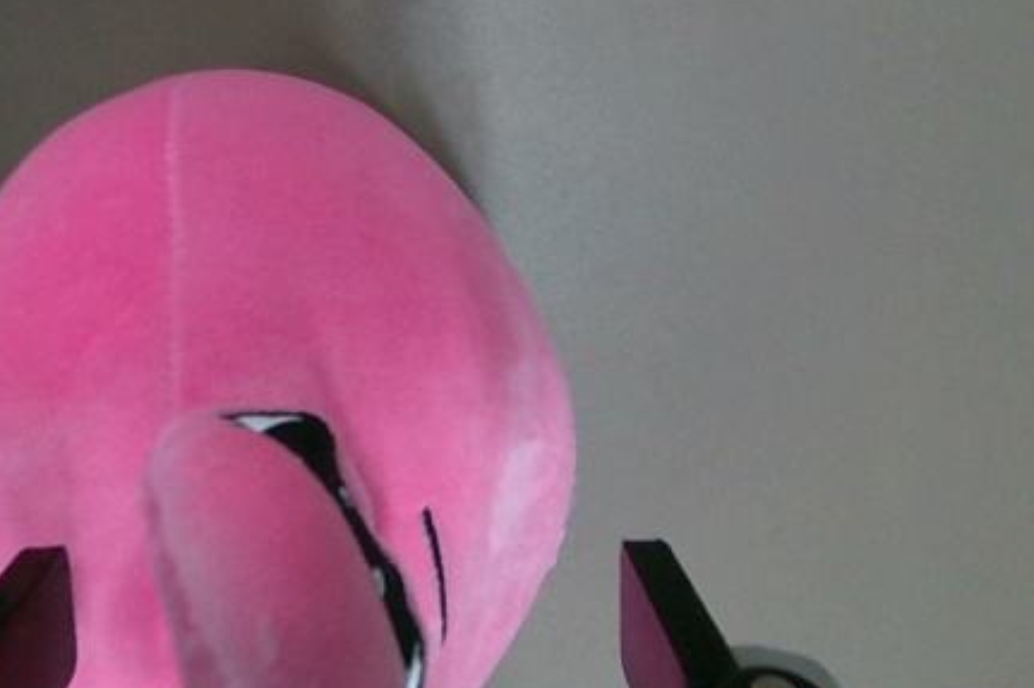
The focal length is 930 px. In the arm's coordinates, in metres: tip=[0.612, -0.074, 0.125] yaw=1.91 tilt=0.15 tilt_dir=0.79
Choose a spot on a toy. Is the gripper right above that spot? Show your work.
Toy: at (241, 363)
Where the gripper would land: (347, 559)
Offset right in the image ≈ -0.018 m
Offset up in the image ≈ 0.031 m
Image right, in the arm's axes = (cos(yaw), sin(yaw)) = (cos(1.91), sin(1.91)) = (-0.333, 0.943)
Image up, in the arm's axes = (-sin(yaw), cos(yaw)) = (-0.943, -0.333)
Move = offset right × image right + offset up × image up = -0.018 × (-0.333, 0.943) + 0.031 × (-0.943, -0.333) = (-0.023, -0.027) m
Target = tip + move = (0.612, -0.074) + (-0.023, -0.027) = (0.589, -0.101) m
Distance to move = √((-0.023)² + (-0.027)²) = 0.035 m
Lined up (within 0.02 m)? 0.035 ≥ 0.02, so no
